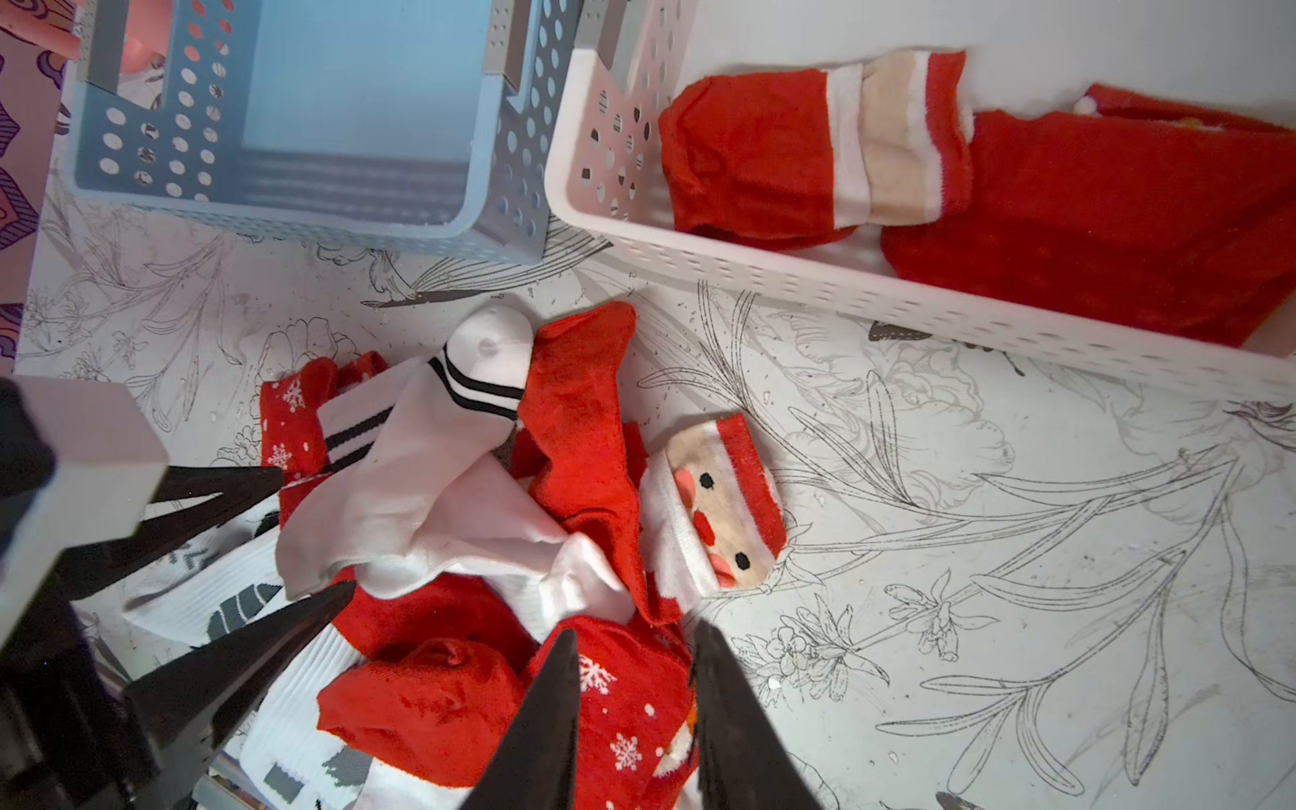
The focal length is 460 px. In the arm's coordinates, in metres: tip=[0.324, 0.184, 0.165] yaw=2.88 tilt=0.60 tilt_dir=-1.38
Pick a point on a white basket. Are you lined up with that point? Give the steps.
White basket: at (1127, 48)
Spot straight below the gripper: (714, 530)
Offset right in the picture ≈ 0.177 m
Offset up in the picture ≈ 0.200 m
Picture right, in the arm's axes = (cos(yaw), sin(yaw)) = (cos(2.88), sin(2.88)) = (-0.966, 0.259)
Picture up, in the arm's axes = (-sin(yaw), cos(yaw)) = (-0.259, -0.966)
Move = offset right * picture right + offset up * picture up = 0.177 * (-0.966, 0.259) + 0.200 * (-0.259, -0.966) = (-0.223, -0.147) m
New position = tip + move = (0.324, 0.184) + (-0.223, -0.147) = (0.101, 0.037) m
Length of the move = sqrt((-0.223)^2 + (-0.147)^2) = 0.267 m
Lined up (within 0.02 m)? 0.267 >= 0.02, so no
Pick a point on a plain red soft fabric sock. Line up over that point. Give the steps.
Plain red soft fabric sock: at (425, 713)
Spot straight below the gripper: (714, 530)
Offset right in the picture ≈ -0.124 m
Offset up in the picture ≈ -0.076 m
Picture right, in the arm's axes = (cos(yaw), sin(yaw)) = (cos(2.88), sin(2.88)) = (-0.966, 0.259)
Picture up, in the arm's axes = (-sin(yaw), cos(yaw)) = (-0.259, -0.966)
Move = offset right * picture right + offset up * picture up = -0.124 * (-0.966, 0.259) + (-0.076) * (-0.259, -0.966) = (0.139, 0.041) m
New position = tip + move = (0.324, 0.184) + (0.139, 0.041) = (0.463, 0.225) m
Length of the move = sqrt(0.139^2 + 0.041^2) = 0.145 m
Lined up before the move (within 0.02 m)? 0.145 >= 0.02, so no
